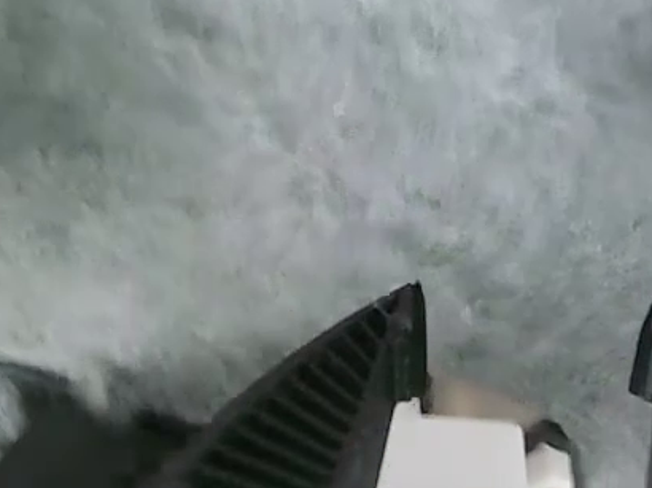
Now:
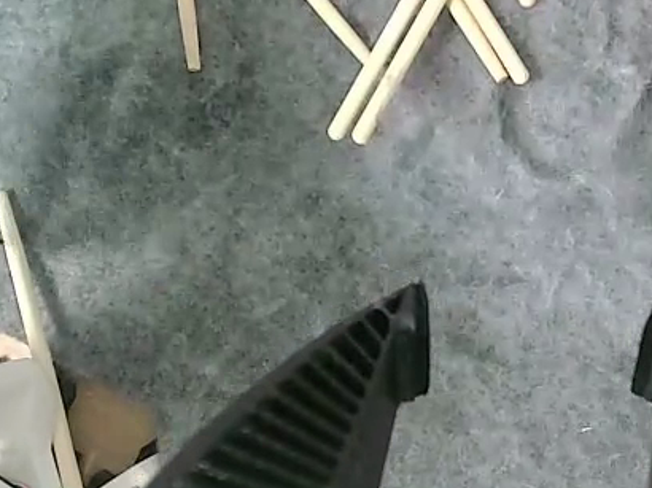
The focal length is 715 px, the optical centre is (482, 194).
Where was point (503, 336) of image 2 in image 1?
[226, 1]
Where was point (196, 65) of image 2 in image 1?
out of view
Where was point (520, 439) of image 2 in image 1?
[265, 121]
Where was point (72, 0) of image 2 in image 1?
out of view
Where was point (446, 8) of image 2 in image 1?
out of view
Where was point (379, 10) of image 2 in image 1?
out of view
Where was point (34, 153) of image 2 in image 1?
out of view
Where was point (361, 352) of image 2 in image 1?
on the gripper
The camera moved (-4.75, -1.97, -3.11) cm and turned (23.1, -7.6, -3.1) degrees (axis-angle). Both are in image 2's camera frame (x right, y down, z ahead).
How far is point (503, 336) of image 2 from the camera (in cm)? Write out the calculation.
Same point in image 1: (226, 1)
Lens distortion: small
With the camera's turn undone = (226, 1) rotated by (-23.1, 7.6, 3.1) degrees = (338, 286)
Shift in x = 338 - 503 = -165 px
Pixels from centre = 338 - 482 = -144 px
Depth = (focal length · move right - pixels from centre · move ahead) / shift = (715 · (-4.75) - (-144) · (-3.11)) / (-165) = (-3396.25 - 447.84) / (-165) = -3844.09 / (-165) = 23.3 cm
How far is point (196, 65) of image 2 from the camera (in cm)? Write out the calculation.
Same point in image 1: out of view, so can't triangulate
Depth by eye ≈ 25.1 cm
